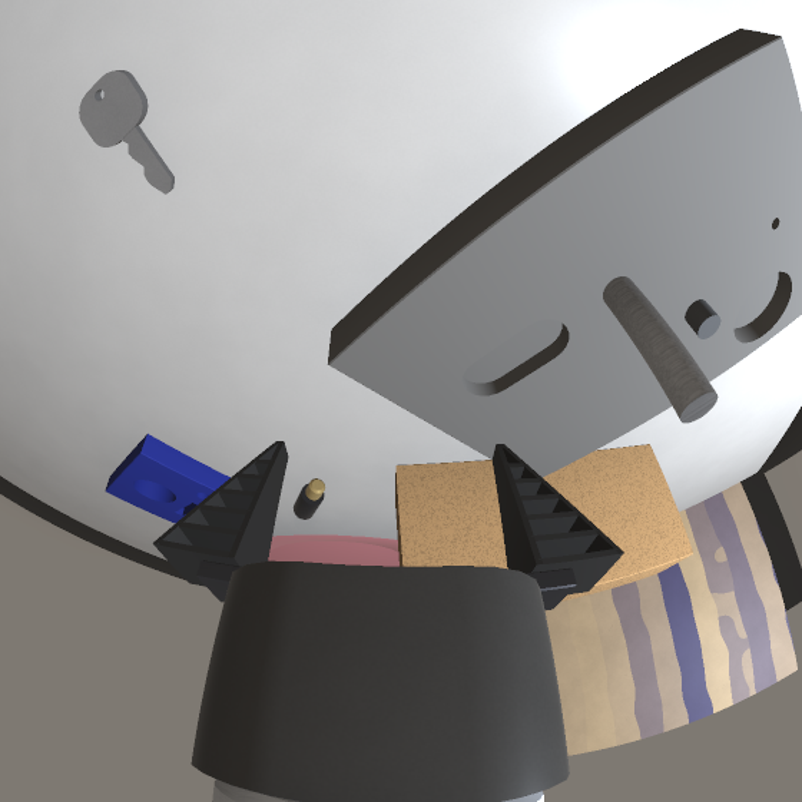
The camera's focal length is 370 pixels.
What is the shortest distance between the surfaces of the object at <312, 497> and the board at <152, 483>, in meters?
0.04
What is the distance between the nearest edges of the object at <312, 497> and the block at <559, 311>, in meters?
0.10
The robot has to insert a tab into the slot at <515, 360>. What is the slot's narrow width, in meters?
0.02
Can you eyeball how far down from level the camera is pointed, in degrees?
40
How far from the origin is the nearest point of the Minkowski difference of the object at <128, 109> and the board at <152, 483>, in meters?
0.15
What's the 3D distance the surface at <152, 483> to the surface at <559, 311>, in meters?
0.29
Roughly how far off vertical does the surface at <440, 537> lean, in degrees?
0
